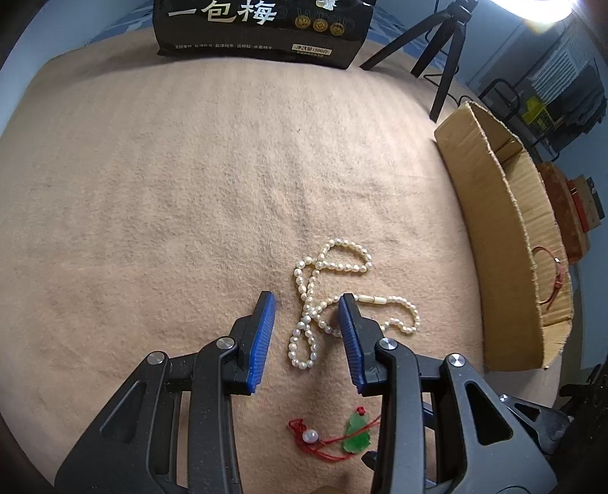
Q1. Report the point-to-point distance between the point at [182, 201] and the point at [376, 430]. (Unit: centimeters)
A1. 18.5 cm

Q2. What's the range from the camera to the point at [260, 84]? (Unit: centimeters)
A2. 17.9 cm

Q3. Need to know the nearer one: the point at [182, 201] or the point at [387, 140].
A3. the point at [182, 201]

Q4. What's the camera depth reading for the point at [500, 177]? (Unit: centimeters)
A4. 13.0 cm

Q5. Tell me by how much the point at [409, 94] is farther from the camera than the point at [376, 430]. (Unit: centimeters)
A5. 14.7 cm

